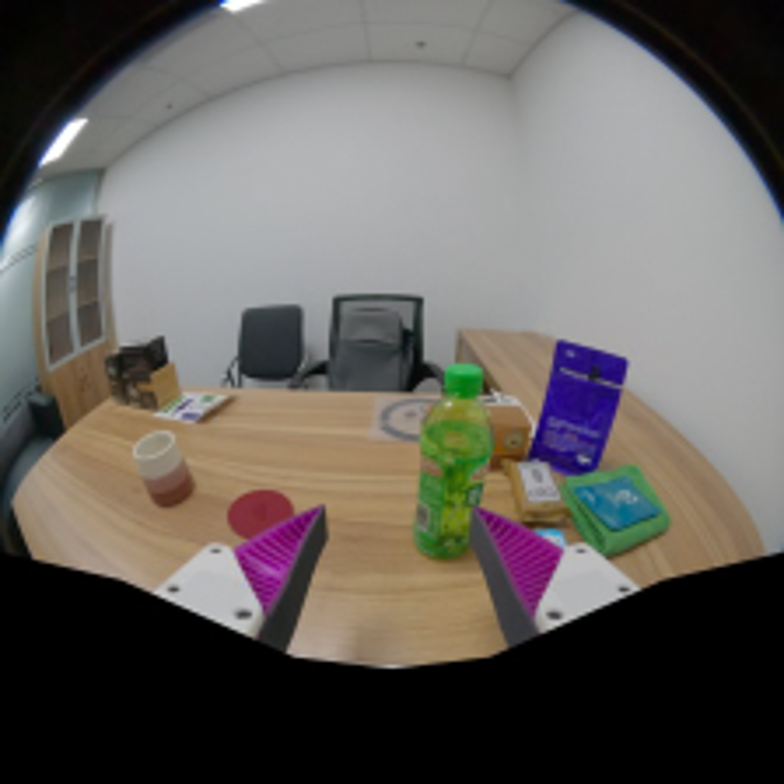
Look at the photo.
1. If the green bottle @ x=453, y=467 and the round red lid were packed into a tray keeping their left-to-right order from the photo, which end would the round red lid go in, right or left?
left
2. Does nudging the green bottle @ x=453, y=467 toward the left edge of the picture mean closing in on the round red lid sideways?
yes
